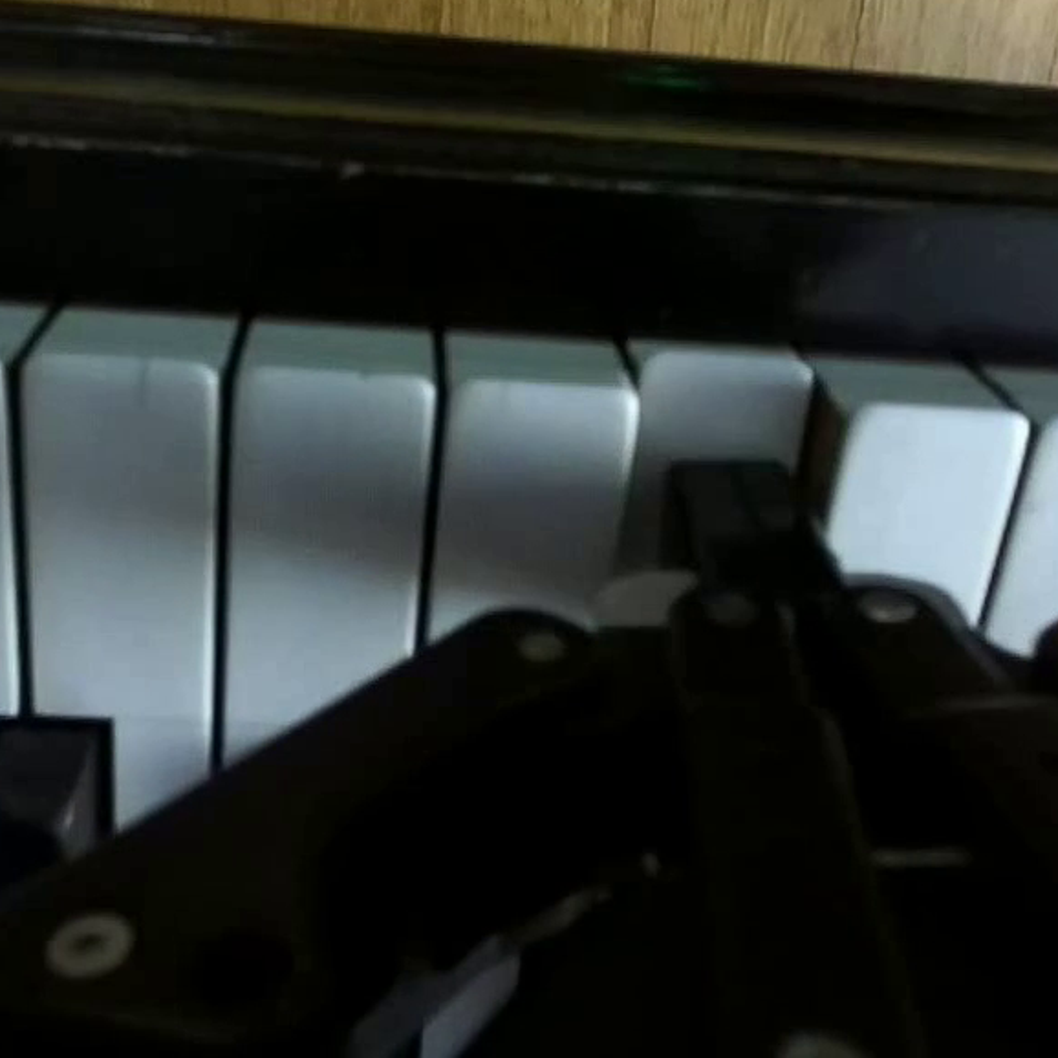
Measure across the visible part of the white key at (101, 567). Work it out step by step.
Physical span: about 2.2 cm
Edges: (26, 563), (216, 574)
Span in pixels = sqrt((216 - 26)^2 + (574 - 563)^2) = 190 px
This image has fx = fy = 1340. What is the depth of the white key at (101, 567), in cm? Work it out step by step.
Distance from the camera = focal length * physical span / span in pixels = 1340 * 2.2 / 190 = 15.5 cm
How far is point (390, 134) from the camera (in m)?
0.166
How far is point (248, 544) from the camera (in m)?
0.158
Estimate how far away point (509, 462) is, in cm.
15.7
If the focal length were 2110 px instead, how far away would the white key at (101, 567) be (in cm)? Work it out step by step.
Distance from the camera = focal length * physical span / span in pixels = 2110 * 2.2 / 190 = 24.4 cm
